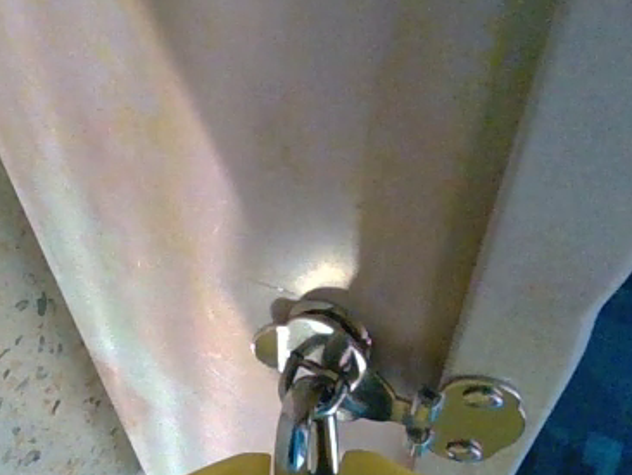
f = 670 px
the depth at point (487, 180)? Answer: 67 millimetres
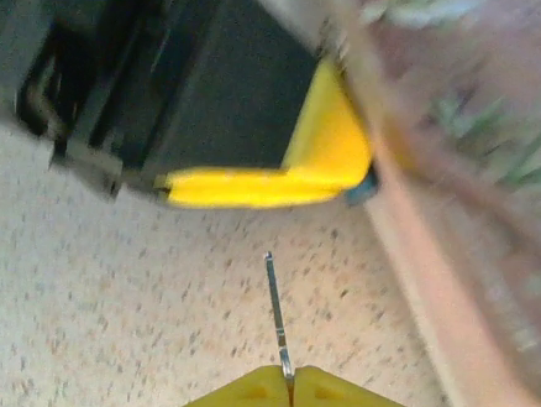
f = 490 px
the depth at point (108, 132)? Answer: 130 millimetres
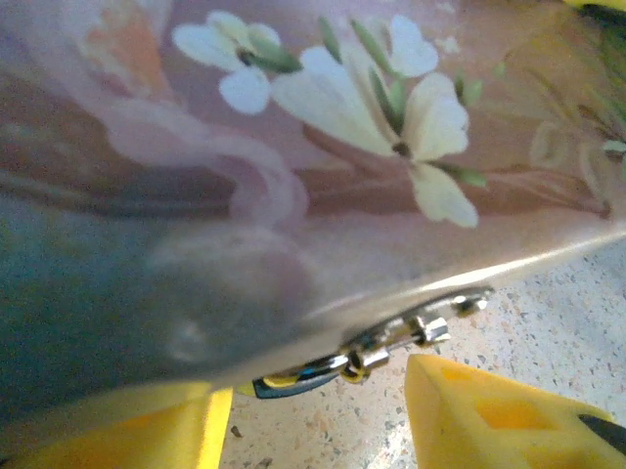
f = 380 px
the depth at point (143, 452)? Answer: 54 millimetres
